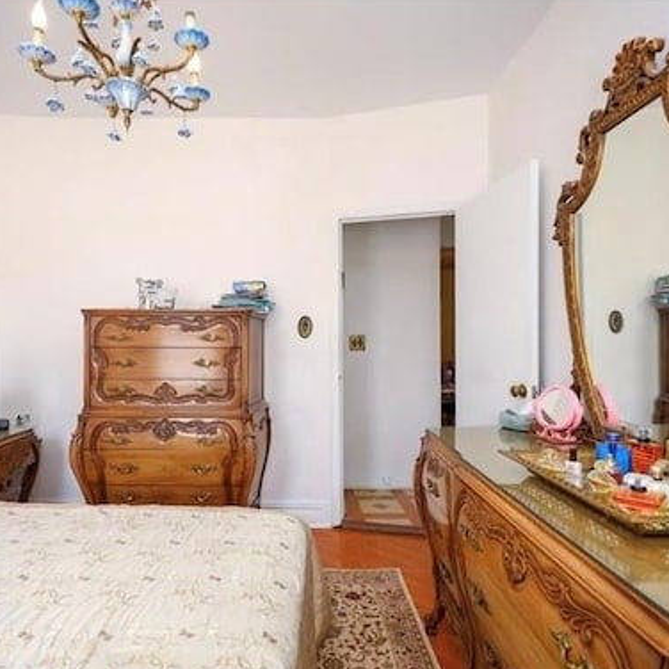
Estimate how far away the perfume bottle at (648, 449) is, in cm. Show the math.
Edges: (648, 425), (648, 473)
True size ~ 11.3 cm
Apparent size = 473 - 425 = 48 px
Focal length ~ 500 px
Distance from the camera = focal length * true size / apparent size = 500 * 11.3 / 48 = 117.7 cm
